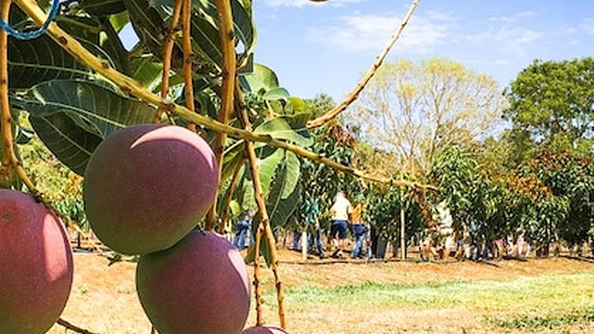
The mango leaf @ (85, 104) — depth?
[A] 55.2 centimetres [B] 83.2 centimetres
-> B
